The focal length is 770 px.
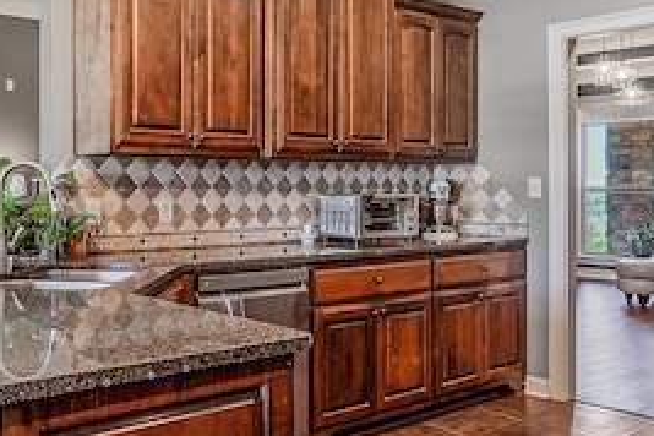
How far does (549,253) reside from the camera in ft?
15.7

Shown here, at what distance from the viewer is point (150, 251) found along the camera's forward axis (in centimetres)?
367

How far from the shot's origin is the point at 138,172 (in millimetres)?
3685

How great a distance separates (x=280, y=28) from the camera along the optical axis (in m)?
3.71

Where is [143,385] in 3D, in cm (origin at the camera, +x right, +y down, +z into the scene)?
(-31, 28, 128)

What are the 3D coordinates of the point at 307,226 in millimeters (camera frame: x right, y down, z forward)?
(-131, 44, 4320)

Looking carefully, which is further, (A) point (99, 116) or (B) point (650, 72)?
(B) point (650, 72)

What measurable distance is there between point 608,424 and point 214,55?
2.73 meters

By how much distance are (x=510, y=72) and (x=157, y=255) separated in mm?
2626

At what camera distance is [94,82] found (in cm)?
325

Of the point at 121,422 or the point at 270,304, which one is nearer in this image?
the point at 121,422

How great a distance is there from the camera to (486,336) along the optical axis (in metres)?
4.49

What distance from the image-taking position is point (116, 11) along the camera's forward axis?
314 cm

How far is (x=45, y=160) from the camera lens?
11.2 ft

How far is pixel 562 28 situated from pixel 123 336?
12.9 feet

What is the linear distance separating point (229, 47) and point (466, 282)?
1.82 m

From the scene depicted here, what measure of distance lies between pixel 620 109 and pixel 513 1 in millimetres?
6789

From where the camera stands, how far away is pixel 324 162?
4635 mm

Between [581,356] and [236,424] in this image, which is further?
[581,356]

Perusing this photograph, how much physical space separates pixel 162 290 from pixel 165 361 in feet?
5.19

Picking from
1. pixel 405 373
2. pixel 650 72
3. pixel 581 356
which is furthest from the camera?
pixel 650 72

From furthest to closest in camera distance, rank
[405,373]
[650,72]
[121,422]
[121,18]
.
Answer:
[650,72]
[405,373]
[121,18]
[121,422]

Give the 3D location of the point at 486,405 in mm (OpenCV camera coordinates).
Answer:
(835, 1025, 4508)
